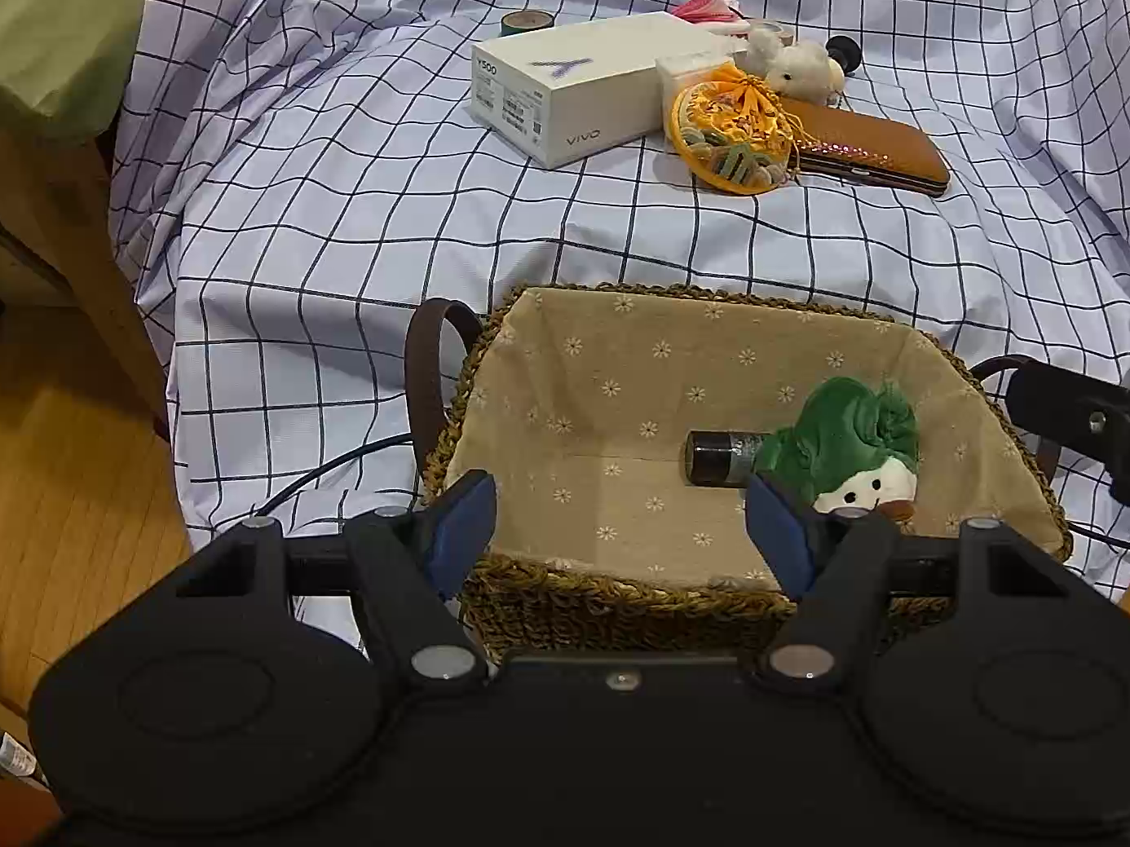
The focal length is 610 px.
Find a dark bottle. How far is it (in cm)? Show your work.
Location: (722, 458)
Edges: (683, 457), (755, 461)
Apparent size = √((755 − 683)² + (461 − 457)²) = 72 px
True size ≈ 3.7 cm
Distance = focal length × true size / apparent size = 610 × 3.7 / 72 = 31.3 cm
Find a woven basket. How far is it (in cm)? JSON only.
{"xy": [588, 597], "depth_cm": 15.2}
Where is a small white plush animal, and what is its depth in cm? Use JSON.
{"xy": [800, 71], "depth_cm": 41.1}
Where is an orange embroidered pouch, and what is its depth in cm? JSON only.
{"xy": [730, 136], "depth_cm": 32.4}
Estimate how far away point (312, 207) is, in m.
0.32
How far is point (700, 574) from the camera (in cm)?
27.0
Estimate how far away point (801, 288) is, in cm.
31.5
